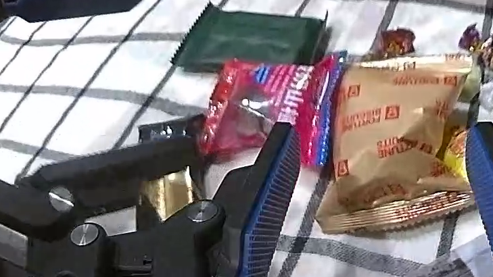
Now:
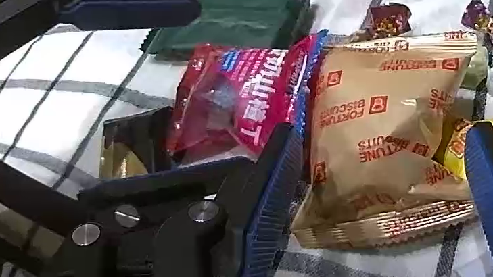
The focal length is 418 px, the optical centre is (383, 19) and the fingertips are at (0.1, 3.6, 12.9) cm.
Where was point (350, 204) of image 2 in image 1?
[367, 194]
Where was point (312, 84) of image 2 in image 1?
[334, 96]
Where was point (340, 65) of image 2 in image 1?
[358, 80]
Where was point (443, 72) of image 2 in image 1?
[444, 87]
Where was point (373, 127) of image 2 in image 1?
[388, 130]
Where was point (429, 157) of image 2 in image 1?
[433, 155]
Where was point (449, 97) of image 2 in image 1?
[449, 108]
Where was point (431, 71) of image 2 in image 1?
[435, 86]
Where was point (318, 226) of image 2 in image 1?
[339, 214]
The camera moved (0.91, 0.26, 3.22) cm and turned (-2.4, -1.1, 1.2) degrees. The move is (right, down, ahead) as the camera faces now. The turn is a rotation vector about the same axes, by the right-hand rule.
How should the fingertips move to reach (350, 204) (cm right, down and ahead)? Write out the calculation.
In image 1: (367, 194)
Lens distortion: large, but it mostly cancels out here
With the camera's turn undone = (367, 194) rotated by (2.4, 1.1, -1.2) degrees = (379, 174)
Disparity in y = 174 - 204 = -30 px
Pixels from centre = 174 - 19 = 155 px
Depth = (focal length · move down - pixels from centre · move ahead) / disparity = (418 · 0.26 - 155 · 3.22) / (-30) = (108.68 - 499.1) / (-30) = -390.42 / (-30) = 13.0 cm
Right of the camera ≈ -1.1 cm
Down from the camera ≈ 6.2 cm
Offset = (right, down, depth) - fingertips = (-1.1, 6.2, 13.0) - (0.1, 3.6, 12.9) = (-1.2, 2.6, 0.1) cm
Would the fingertips close on that exact spot? no
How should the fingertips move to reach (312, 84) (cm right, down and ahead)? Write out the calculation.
In image 1: (334, 96)
Lens distortion: small
With the camera's turn undone = (334, 96) rotated by (2.4, 1.1, -1.2) degrees = (344, 79)
Disparity in x = 344 - 312 = 32 px
Pixels from centre = 344 - 383 = -39 px
Depth = (focal length · move right - pixels from centre · move ahead) / disparity = (418 · 0.91 - (-39) · 3.22) / 32 = (380.38 - (-125.58)) / 32 = 505.96 / 32 = 15.8 cm
Right of the camera = (x - centre x) · depth / focal length = (312 - 383) · 15.8 / 418 = -2.7 cm
Down from the camera = (y - centre y) · depth / focal length = (84 - 19) · 15.8 / 418 = 2.5 cm
Offset = (right, down, depth) - fingertips = (-2.7, 2.5, 15.8) - (0.1, 3.6, 12.9) = (-2.8, -1.1, 2.9) cm
Would the fingertips close on that exact spot? no
